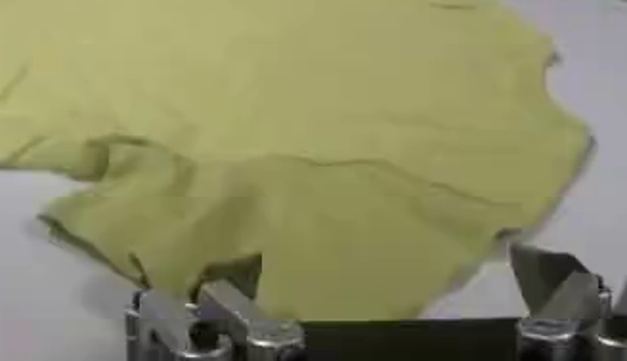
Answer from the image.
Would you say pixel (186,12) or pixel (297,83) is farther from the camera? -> pixel (186,12)
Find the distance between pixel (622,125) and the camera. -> 390 mm
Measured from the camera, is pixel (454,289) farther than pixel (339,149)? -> nope
